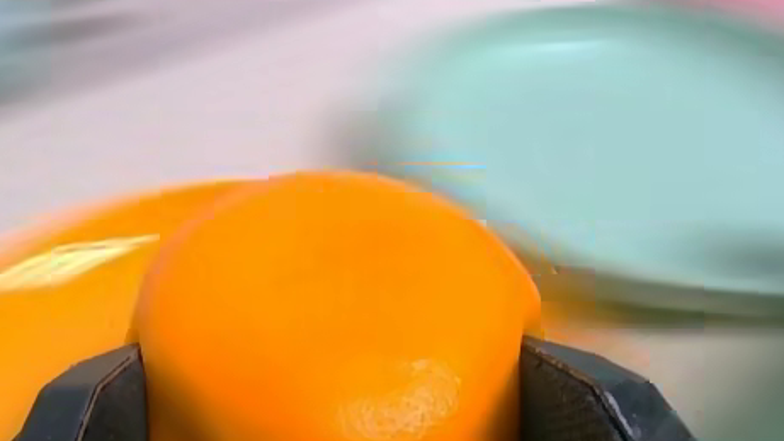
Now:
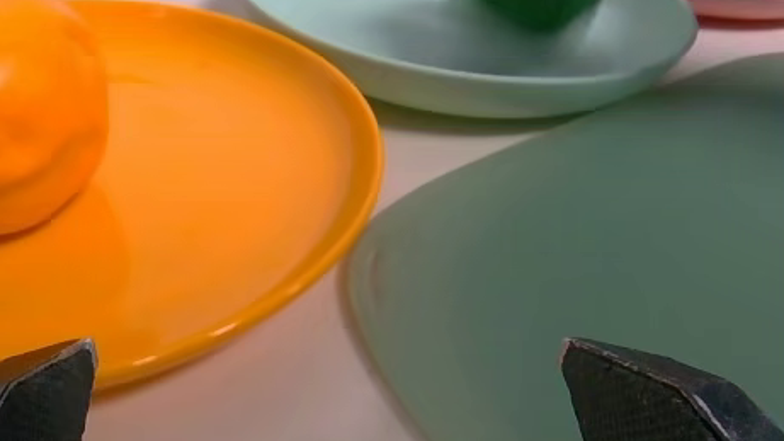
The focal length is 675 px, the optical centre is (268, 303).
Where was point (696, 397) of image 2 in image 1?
on the gripper
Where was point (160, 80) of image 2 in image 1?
hidden
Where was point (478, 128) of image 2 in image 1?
[667, 319]
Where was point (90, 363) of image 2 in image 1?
on the gripper
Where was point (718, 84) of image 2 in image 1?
out of view
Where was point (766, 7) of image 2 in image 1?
out of view
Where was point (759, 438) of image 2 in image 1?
on the gripper
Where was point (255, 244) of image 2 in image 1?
out of view
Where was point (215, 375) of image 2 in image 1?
out of view
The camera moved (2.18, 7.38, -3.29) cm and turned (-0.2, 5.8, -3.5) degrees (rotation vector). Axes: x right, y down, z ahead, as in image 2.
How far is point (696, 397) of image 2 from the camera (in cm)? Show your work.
Match in image 1: it moves with the camera, so can't triangulate
Depth: about 7.1 cm
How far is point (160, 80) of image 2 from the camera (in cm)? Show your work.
Match in image 1: hidden, so can't triangulate
Depth: about 25.0 cm
